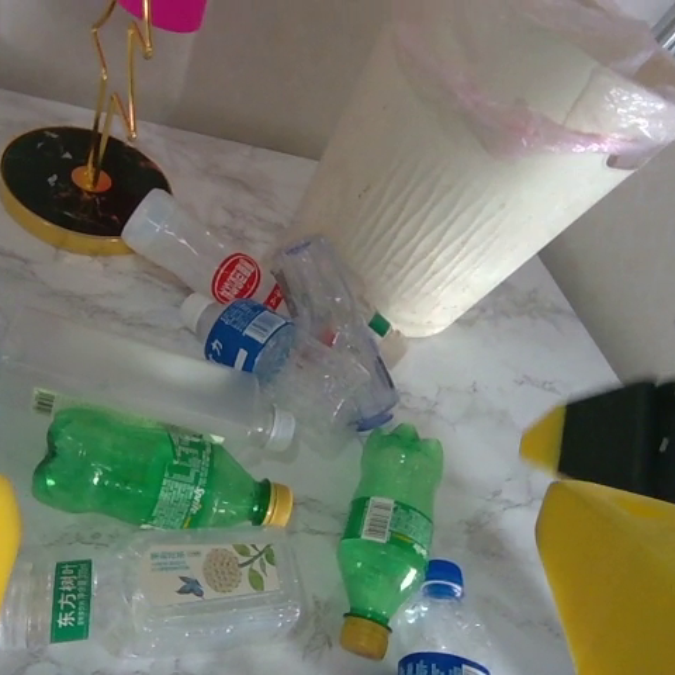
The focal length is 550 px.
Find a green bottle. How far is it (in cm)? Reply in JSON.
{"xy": [384, 544], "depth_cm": 36.3}
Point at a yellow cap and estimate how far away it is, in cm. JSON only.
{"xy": [366, 639], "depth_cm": 34.5}
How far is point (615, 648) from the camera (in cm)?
7.7
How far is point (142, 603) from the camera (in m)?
0.279
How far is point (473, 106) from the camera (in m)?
0.390
